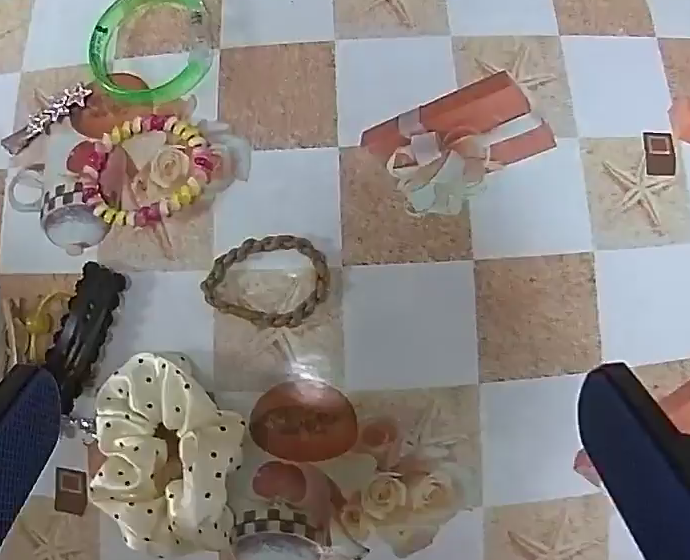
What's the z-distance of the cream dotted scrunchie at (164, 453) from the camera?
That's 28.4 cm.
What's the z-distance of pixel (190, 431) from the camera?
That's 26.6 cm.
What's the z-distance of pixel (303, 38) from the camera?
That's 33.1 cm.
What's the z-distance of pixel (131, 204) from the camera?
That's 32.1 cm.
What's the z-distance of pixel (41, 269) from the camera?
That's 31.9 cm.
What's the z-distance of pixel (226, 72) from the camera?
That's 33.0 cm.
